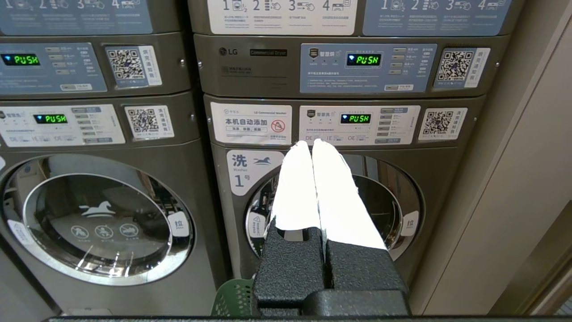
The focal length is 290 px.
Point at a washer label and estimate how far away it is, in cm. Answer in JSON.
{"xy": [346, 125], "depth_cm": 68.8}
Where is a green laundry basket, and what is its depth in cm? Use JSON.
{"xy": [231, 305], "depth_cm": 107.2}
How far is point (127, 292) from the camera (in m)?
1.055
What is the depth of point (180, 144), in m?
0.747
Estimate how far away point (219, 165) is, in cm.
77.6
